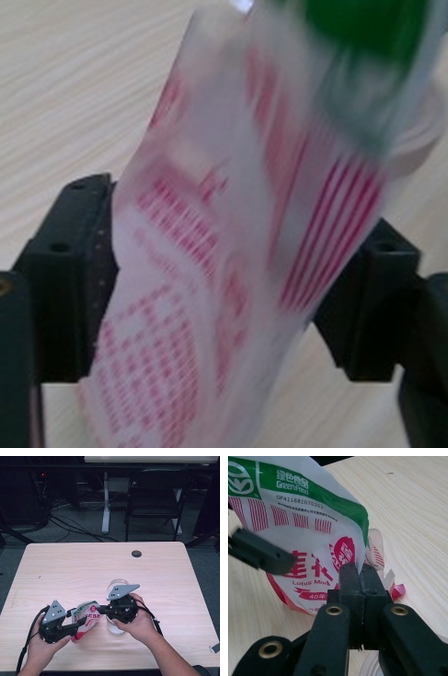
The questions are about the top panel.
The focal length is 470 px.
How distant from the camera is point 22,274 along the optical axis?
7.4cm

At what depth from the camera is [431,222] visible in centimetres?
28.4

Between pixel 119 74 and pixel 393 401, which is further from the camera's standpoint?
pixel 119 74

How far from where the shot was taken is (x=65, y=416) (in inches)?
7.52

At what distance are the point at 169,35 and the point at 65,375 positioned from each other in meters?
0.343

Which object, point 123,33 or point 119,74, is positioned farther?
point 123,33

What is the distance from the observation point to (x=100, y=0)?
396 millimetres

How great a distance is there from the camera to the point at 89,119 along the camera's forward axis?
30.2 centimetres

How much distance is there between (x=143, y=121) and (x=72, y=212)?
22.8 centimetres

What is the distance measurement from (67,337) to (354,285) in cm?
5.1

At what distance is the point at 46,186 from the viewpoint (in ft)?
0.862

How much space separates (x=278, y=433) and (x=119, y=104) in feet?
0.739

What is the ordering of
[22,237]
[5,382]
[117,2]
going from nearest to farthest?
[5,382] < [22,237] < [117,2]

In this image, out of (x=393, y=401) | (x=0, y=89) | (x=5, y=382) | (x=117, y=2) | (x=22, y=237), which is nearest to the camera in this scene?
(x=5, y=382)

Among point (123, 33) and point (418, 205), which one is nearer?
point (418, 205)

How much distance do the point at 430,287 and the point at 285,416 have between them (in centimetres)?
14.7

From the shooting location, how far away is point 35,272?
0.246 feet

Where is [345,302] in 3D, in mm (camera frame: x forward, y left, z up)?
(89, -22, -14)

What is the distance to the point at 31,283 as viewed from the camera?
0.074 meters

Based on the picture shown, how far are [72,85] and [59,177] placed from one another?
9.0cm

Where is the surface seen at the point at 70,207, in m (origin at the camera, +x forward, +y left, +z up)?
(0.090, 0.031, 0.003)

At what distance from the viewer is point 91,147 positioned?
0.286 m

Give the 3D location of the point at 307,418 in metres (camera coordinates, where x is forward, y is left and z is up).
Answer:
(0.206, -0.035, -0.083)
